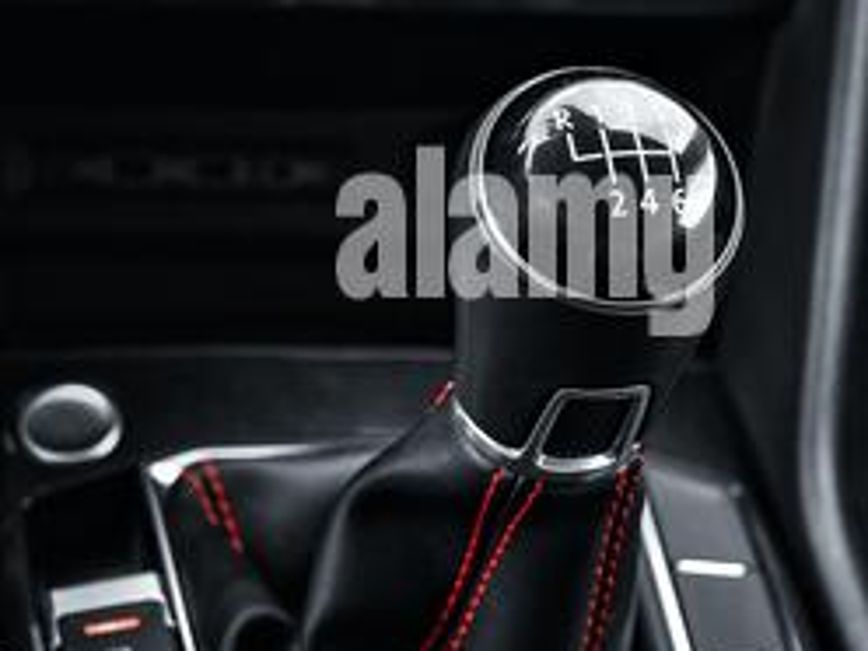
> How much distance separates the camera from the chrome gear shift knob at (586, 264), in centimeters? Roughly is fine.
Its depth is about 55 centimeters.
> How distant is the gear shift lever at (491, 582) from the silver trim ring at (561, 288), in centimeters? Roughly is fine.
Estimated: 8 centimeters.
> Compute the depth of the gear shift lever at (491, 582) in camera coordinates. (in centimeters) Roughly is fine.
Close to 61 centimeters.
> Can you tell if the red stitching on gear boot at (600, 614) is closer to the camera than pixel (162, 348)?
Yep
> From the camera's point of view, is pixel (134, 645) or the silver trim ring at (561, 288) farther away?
Pixel (134, 645) sits farther back.
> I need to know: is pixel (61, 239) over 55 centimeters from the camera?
Yep
